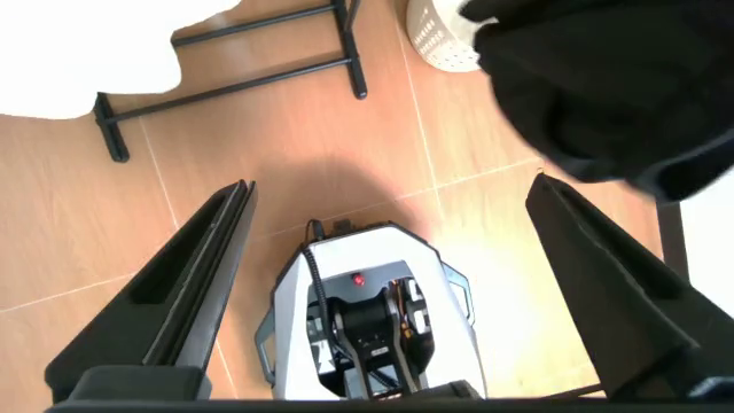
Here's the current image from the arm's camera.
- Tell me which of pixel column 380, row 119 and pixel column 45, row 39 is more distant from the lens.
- Pixel column 380, row 119
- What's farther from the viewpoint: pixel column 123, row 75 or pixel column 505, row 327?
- Pixel column 505, row 327
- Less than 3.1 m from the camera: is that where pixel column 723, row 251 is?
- Yes
